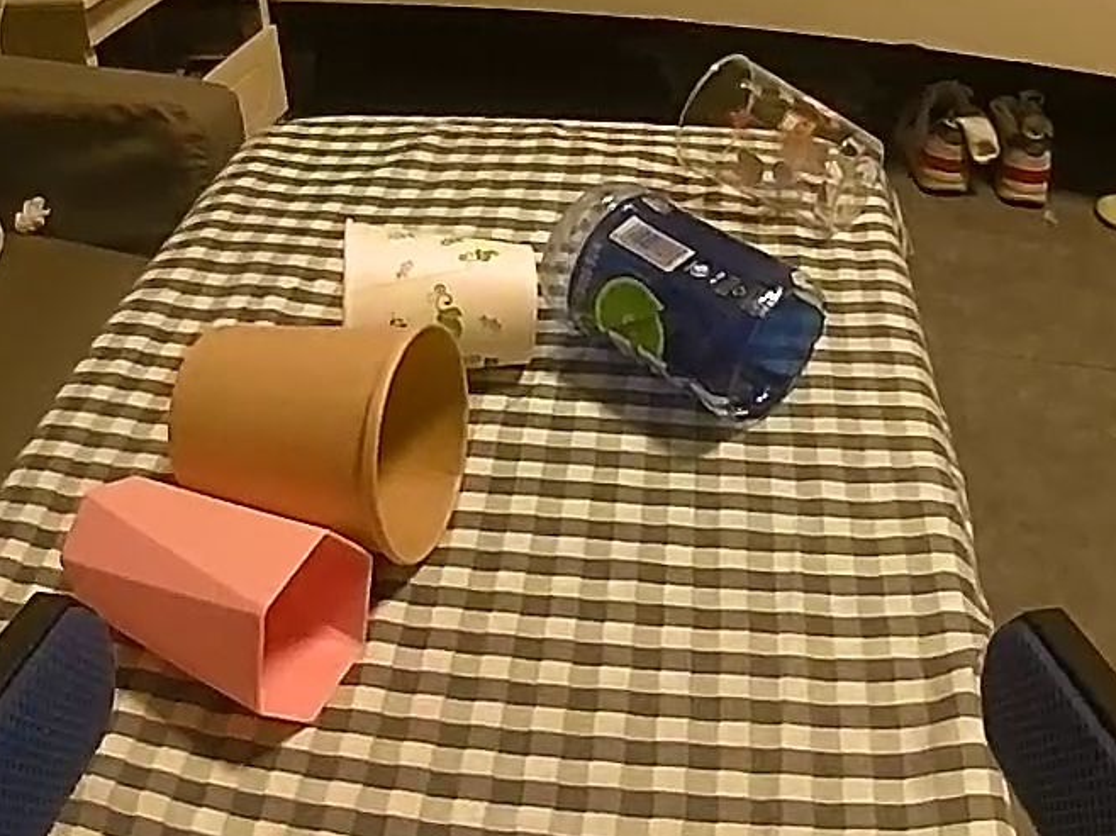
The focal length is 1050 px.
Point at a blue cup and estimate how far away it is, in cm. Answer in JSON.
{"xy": [691, 312], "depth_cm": 41.2}
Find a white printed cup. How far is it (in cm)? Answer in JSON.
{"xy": [440, 284], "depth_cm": 42.8}
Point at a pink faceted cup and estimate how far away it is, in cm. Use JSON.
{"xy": [216, 602], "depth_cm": 29.4}
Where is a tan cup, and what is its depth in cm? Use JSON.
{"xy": [326, 431], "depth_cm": 33.5}
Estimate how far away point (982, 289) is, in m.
1.368
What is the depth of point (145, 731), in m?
0.314
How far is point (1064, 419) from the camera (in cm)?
115.4
